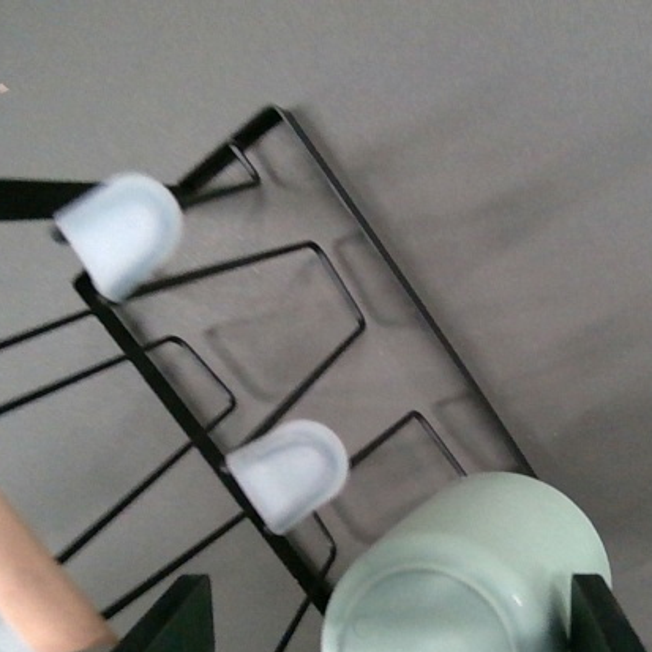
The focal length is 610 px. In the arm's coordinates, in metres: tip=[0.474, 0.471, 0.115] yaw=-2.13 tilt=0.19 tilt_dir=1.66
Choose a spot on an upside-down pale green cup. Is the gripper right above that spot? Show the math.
Upside-down pale green cup: pixel (464, 632)
Going straight down, the gripper lands at: (379, 603)
Gap right in the image ≈ 0.024 m
Gap up in the image ≈ 0.005 m (measured parallel to the ground, though from here the point appears below the landing spot)
Image right, in the arm's axes = (cos(yaw), sin(yaw)) = (cos(-2.13), sin(-2.13)) = (-0.531, -0.848)
Image up, in the arm's axes = (-sin(yaw), cos(yaw)) = (0.848, -0.531)
Move = gap right · image right + gap up · image up = 0.024 · (-0.531, -0.848) + 0.005 · (0.848, -0.531) = (-0.009, -0.023) m
New position = tip + move = (0.474, 0.471) + (-0.009, -0.023) = (0.465, 0.448) m
Length of the move = √((-0.009)² + (-0.023)²) = 0.025 m
Lined up (within 0.02 m)? 0.025 ≥ 0.02, so no
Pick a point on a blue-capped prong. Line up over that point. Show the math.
Blue-capped prong: pixel (291, 471)
Going straight down, the gripper lands at: (379, 603)
Gap right in the image ≈ -0.014 m
Gap up in the image ≈ 0.045 m
Image right, in the arm's axes = (cos(yaw), sin(yaw)) = (cos(-2.13), sin(-2.13)) = (-0.531, -0.848)
Image up, in the arm's axes = (-sin(yaw), cos(yaw)) = (0.848, -0.531)
Move = gap right · image right + gap up · image up = -0.014 · (-0.531, -0.848) + 0.045 · (0.848, -0.531) = (0.046, -0.012) m
New position = tip + move = (0.474, 0.471) + (0.046, -0.012) = (0.520, 0.459) m
Length of the move = √(0.046² + (-0.012)²) = 0.048 m
Lined up before moving (within 0.02 m)? 0.048 ≥ 0.02, so no
